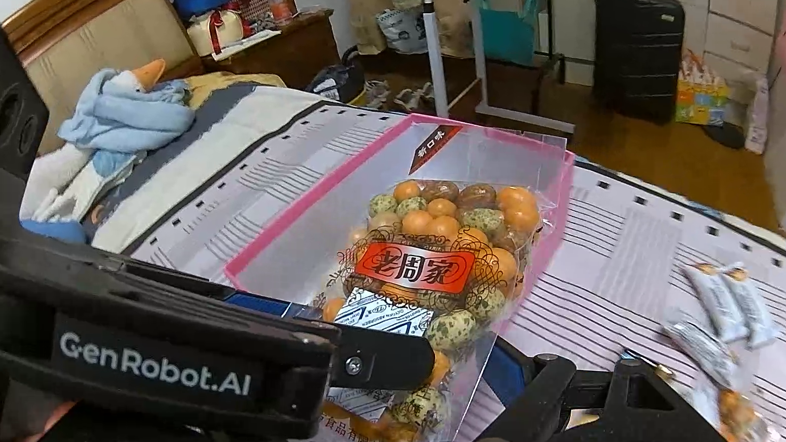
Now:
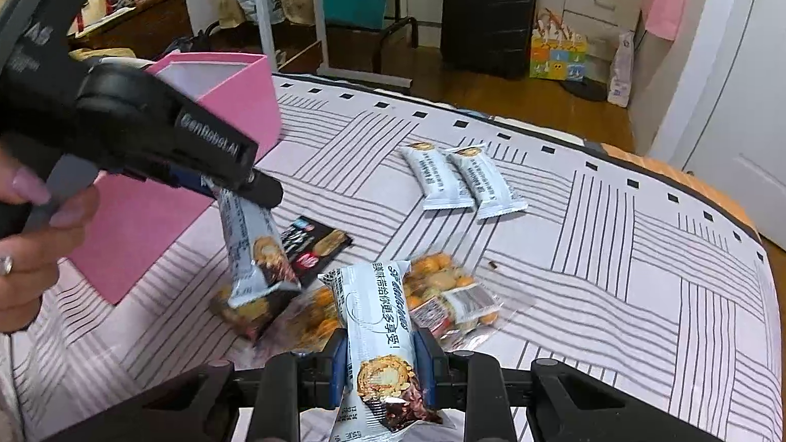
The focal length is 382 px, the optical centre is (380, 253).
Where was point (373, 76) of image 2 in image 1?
[534, 118]
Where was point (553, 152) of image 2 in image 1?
[778, 264]
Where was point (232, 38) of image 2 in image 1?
[370, 65]
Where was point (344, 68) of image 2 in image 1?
[502, 107]
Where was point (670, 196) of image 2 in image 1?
out of view
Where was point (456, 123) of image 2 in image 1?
[707, 230]
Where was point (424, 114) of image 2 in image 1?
[680, 216]
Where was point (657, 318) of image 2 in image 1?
out of view
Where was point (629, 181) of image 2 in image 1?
out of view
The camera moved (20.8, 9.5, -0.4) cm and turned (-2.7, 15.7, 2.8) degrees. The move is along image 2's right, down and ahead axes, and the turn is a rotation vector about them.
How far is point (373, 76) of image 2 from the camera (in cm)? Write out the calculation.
Same point in image 1: (534, 118)
Lens distortion: too large to triangulate
Estimated depth ≈ 132.2 cm
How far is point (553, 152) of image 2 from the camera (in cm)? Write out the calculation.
Same point in image 1: (778, 264)
Lens distortion: too large to triangulate
Estimated depth ≈ 40.3 cm
